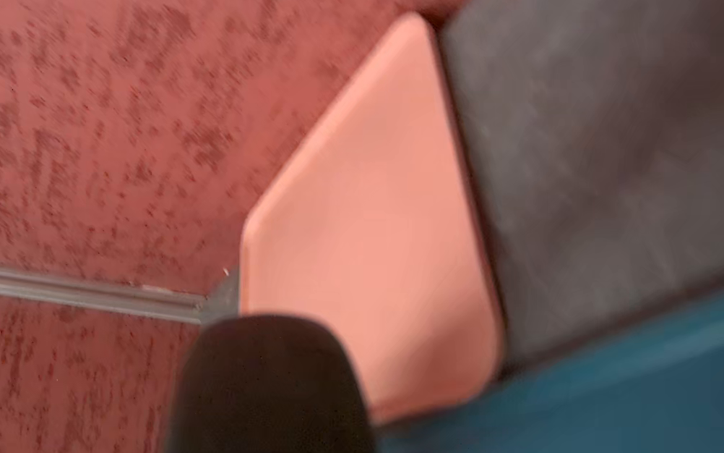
(1) Work out how far the spot at (588, 211) is from the camera's viewpoint.
Solution: 0.255 metres
(2) What's farther from the viewpoint: the spot at (179, 194) or the spot at (181, 252)?
Solution: the spot at (181, 252)
(3) Give the depth of the spot at (11, 34) relative to the camera.
Solution: 0.338 metres
(4) What is the direct line distance between the spot at (61, 407) and the spot at (11, 34)?
Solution: 0.570 metres
